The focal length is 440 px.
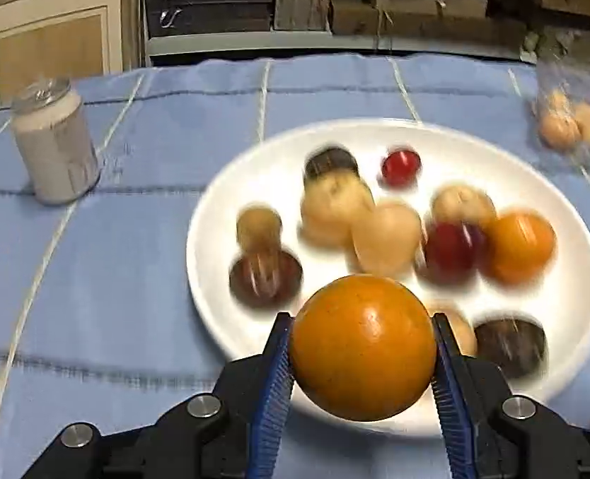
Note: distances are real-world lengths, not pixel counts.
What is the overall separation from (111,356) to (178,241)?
9.7cm

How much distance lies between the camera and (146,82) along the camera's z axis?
0.487 m

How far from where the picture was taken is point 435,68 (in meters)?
0.498

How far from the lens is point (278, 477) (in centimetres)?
18.5

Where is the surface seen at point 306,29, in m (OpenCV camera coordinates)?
(0.019, -0.629, 1.201)

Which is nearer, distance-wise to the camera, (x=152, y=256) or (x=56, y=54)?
(x=152, y=256)

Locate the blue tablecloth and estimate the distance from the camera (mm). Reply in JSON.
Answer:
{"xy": [93, 299], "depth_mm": 263}

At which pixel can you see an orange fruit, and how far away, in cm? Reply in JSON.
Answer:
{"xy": [363, 347], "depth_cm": 9.2}

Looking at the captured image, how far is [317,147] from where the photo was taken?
13.09 inches

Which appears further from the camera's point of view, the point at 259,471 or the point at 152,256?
the point at 152,256

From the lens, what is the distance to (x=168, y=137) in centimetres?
39.8

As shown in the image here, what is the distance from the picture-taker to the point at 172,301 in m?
0.263

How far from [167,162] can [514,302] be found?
29.8 cm

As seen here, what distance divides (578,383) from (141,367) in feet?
0.826

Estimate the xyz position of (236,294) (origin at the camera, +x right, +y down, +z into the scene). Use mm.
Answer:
(-33, 30, 238)

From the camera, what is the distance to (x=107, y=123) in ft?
1.389

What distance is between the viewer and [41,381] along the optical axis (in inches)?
8.59

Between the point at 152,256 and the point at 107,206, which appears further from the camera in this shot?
the point at 107,206

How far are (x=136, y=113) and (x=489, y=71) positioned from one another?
17.25 inches

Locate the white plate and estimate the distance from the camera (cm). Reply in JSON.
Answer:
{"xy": [220, 229], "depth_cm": 27.1}
